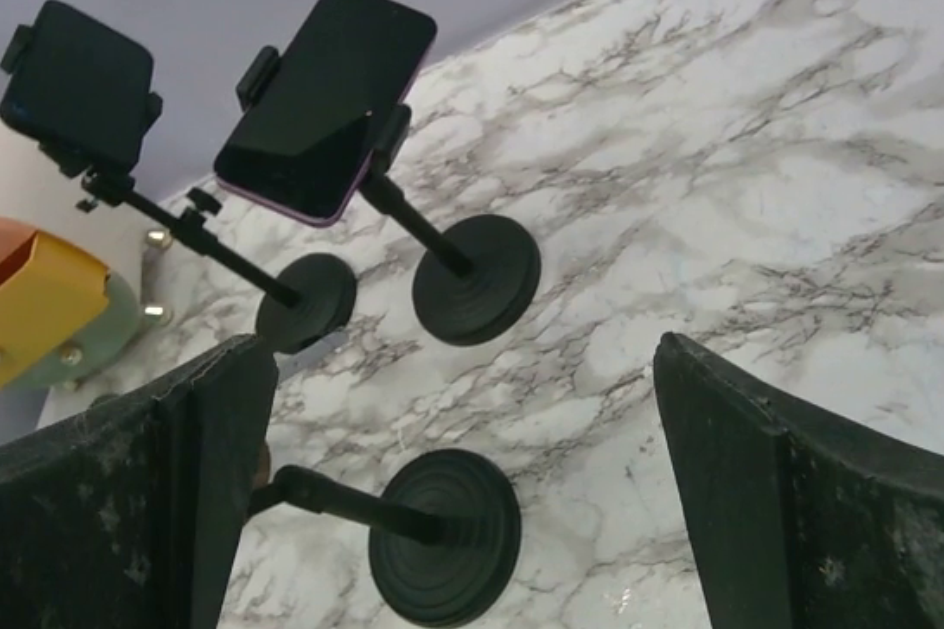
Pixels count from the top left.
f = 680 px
Q1. How far is the small dark phone at column 298, row 154 displaced sideways from the gripper fingers in m?
A1. Looks like 0.090 m to the left.

Q2. Is the phone stand at column 443, row 526 left or right of the robot hand?
A2. Left, judging by the image.

Q3. Would the gripper still be short of the small dark phone at column 298, row 154 after advancing 0.4 m in the direction it points? Return a boolean.
A3. false

Q4. How much approach distance remains between the fingertips and the phone stand at column 443, row 526 in m?
A4. Roughly 0.072 m.

